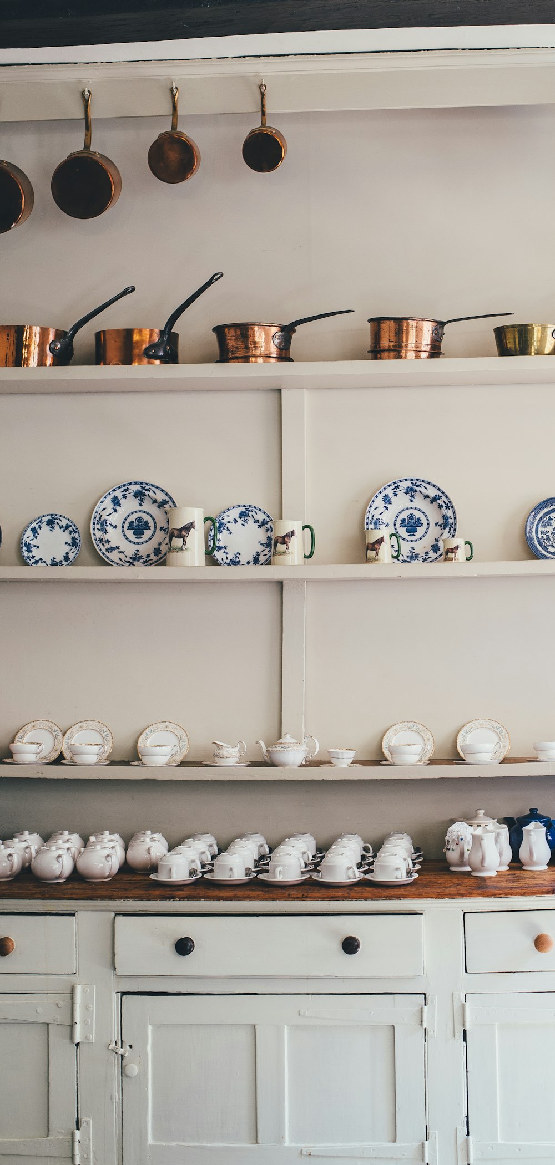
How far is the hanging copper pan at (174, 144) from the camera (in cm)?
250.8
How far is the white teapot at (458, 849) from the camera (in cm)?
236.3
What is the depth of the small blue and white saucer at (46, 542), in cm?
264.8
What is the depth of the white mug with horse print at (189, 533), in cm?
249.2
